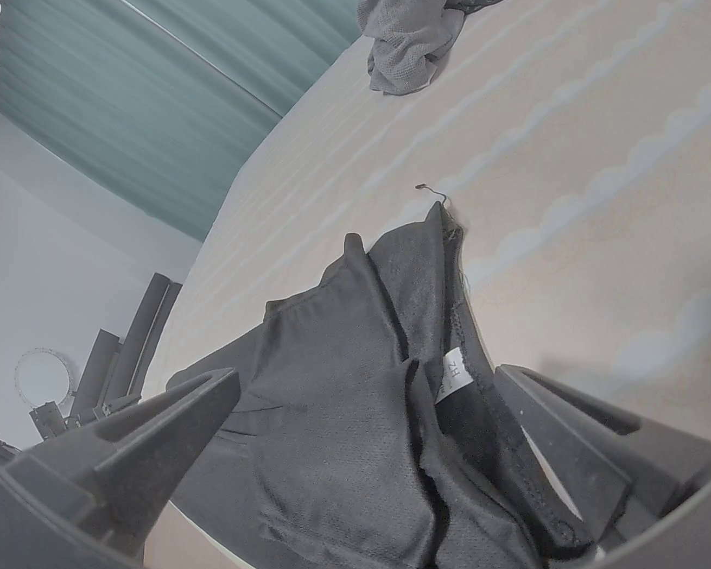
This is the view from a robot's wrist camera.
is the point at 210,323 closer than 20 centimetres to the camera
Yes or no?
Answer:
No
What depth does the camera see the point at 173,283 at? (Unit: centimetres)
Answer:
223.0
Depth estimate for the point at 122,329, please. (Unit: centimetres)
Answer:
190.3
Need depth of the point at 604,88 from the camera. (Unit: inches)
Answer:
4.3
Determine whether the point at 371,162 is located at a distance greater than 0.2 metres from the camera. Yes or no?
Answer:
Yes
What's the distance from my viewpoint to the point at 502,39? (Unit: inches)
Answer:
7.9
